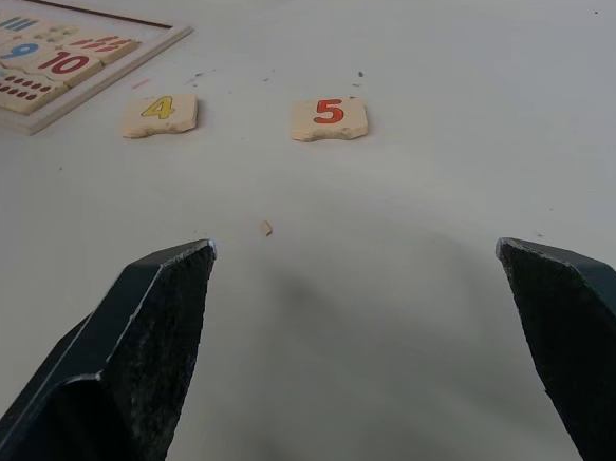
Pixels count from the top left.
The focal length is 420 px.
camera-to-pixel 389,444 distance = 10 cm
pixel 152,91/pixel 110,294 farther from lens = pixel 152,91
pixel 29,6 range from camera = 30 cm
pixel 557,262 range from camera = 8 cm
